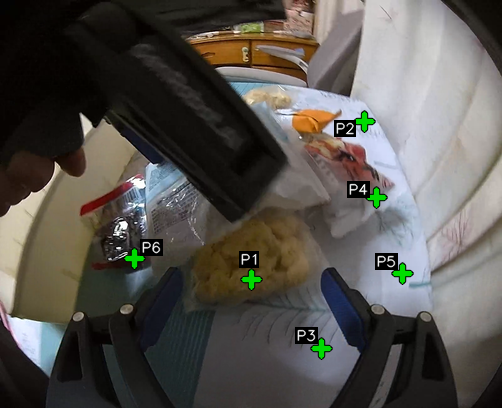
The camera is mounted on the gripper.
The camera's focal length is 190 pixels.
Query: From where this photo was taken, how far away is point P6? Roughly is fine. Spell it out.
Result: fourteen centimetres
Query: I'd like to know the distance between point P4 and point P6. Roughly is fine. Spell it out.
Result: twenty-one centimetres
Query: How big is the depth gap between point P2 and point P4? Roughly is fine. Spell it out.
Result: thirteen centimetres
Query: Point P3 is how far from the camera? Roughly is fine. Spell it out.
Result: eleven centimetres
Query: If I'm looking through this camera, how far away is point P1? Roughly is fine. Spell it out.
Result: eleven centimetres
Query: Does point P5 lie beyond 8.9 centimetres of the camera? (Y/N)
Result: Y
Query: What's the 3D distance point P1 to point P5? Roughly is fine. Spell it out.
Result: fourteen centimetres
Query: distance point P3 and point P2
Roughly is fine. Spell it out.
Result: thirty-four centimetres
